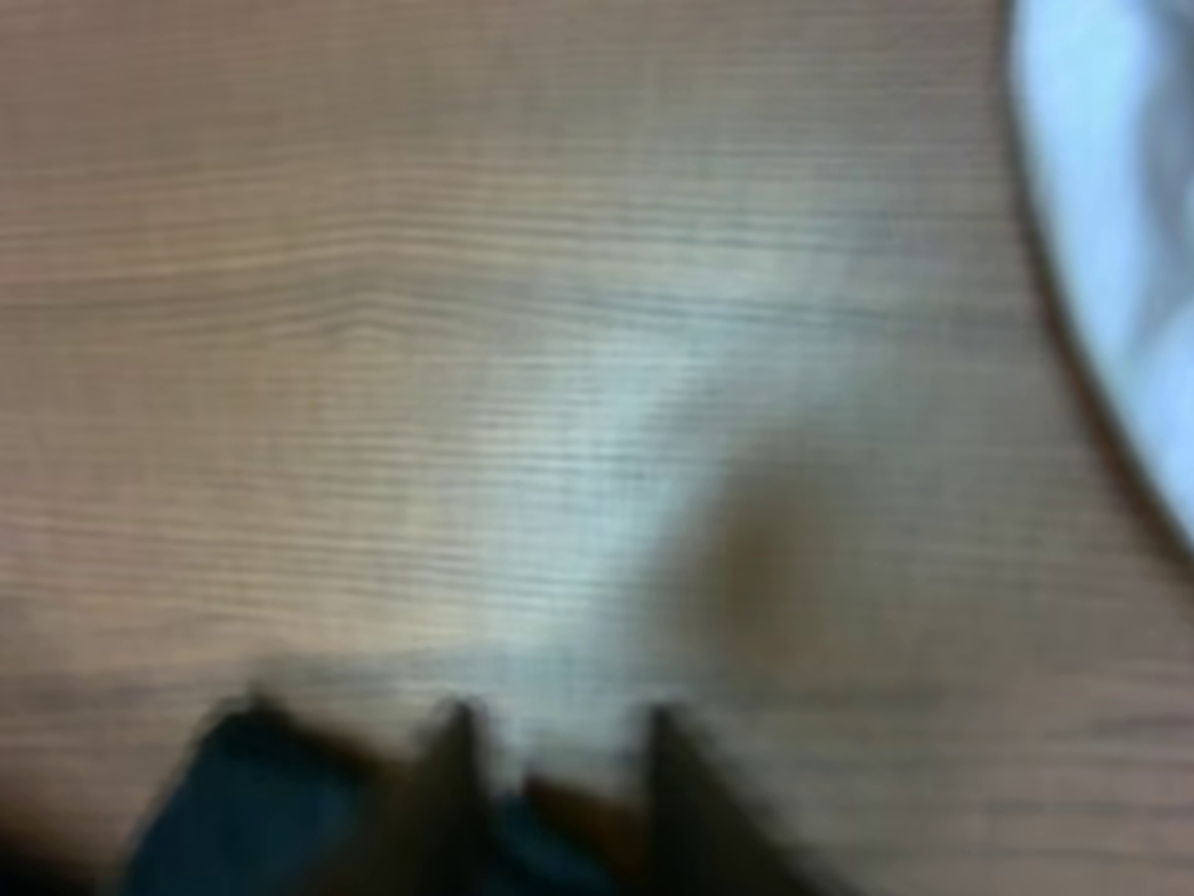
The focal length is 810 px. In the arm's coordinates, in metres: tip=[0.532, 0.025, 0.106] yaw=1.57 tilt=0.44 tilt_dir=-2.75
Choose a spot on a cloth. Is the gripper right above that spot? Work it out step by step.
Cloth: at (1190, 98)
Going straight down, the gripper lands at: (639, 575)
Gap right in the image ≈ 0.107 m
Gap up in the image ≈ 0.100 m
Image right, in the arm's axes = (cos(yaw), sin(yaw)) = (cos(1.57), sin(1.57)) = (0.001, 1.000)
Image up, in the arm's axes = (-sin(yaw), cos(yaw)) = (-1.000, 0.001)
Move = gap right × image right + gap up × image up = 0.107 × (0.001, 1.000) + 0.100 × (-1.000, 0.001) = (-0.100, 0.107) m
New position = tip + move = (0.532, 0.025) + (-0.100, 0.107) = (0.432, 0.132) m
Distance to move = √((-0.100)² + 0.107²) = 0.146 m
Lined up (within 0.02 m)? 0.146 ≥ 0.02, so no
